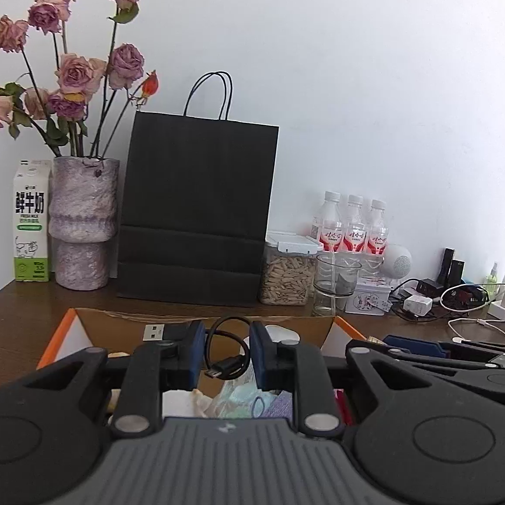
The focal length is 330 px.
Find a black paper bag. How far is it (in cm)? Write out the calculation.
Pixel: (198, 180)
Edge pixels: (125, 179), (269, 197)
Apparent size = √((269 − 125)² + (197 − 179)²) = 145 px
Real size ≈ 24.5 cm
Depth = focal length × real size ÷ apparent size = 330 × 24.5 ÷ 145 = 55.8 cm
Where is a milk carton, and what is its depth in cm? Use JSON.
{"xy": [31, 182], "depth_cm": 50.6}
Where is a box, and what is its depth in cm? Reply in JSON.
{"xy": [82, 327], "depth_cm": 32.9}
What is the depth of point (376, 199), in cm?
67.4
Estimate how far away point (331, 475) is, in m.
0.044
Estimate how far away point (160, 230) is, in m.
0.541
